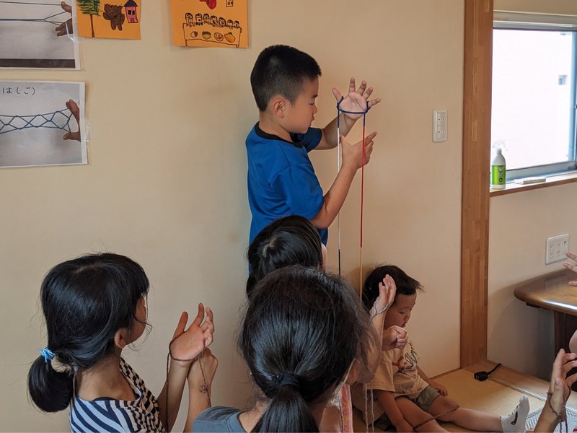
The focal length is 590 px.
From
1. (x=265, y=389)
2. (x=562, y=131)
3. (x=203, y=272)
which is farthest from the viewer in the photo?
(x=562, y=131)

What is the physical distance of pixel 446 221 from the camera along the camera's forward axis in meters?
2.06

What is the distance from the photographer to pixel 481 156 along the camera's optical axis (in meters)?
2.07

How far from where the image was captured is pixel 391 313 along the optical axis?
1813 mm

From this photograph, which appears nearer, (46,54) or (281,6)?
(46,54)

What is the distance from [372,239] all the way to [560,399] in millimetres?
792

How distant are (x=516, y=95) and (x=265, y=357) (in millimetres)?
1910

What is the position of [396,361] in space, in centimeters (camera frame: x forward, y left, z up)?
(181, -33, -44)

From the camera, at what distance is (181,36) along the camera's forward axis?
57.6 inches

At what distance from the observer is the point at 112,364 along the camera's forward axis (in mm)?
1112

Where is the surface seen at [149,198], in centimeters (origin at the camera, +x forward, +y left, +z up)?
(149, 35, 4)

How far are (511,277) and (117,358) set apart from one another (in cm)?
169

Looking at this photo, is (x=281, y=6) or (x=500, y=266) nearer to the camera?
(x=281, y=6)

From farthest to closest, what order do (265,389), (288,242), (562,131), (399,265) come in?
(562,131) > (399,265) > (288,242) > (265,389)

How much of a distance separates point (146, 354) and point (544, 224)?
1706mm

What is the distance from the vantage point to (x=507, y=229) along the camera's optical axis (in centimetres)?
227

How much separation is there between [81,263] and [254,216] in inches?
21.9

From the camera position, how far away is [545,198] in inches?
94.9

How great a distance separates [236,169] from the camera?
161 centimetres

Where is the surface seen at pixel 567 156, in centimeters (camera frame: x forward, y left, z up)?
(265, -125, 27)

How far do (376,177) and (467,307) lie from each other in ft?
2.13

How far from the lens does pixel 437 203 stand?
2.03 metres

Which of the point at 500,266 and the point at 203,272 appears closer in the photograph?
the point at 203,272
